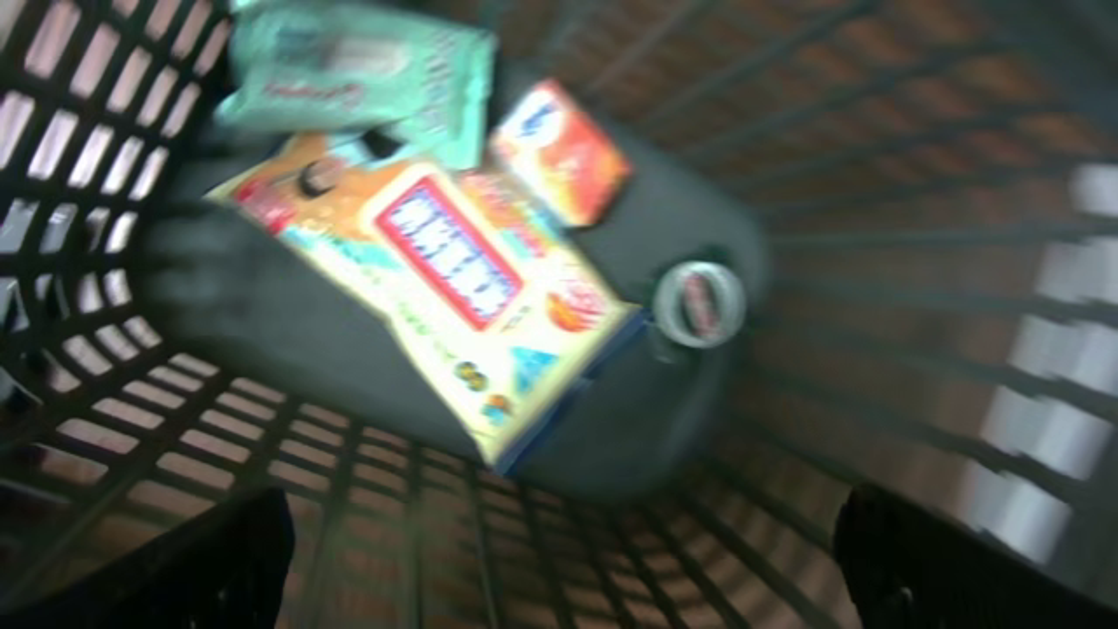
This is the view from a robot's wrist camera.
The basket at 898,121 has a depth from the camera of 23.1 centimeters.
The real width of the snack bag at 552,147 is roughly 7.6 centimeters.
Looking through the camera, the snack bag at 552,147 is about 32.6 centimeters away.
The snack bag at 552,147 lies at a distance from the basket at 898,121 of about 17.3 centimeters.
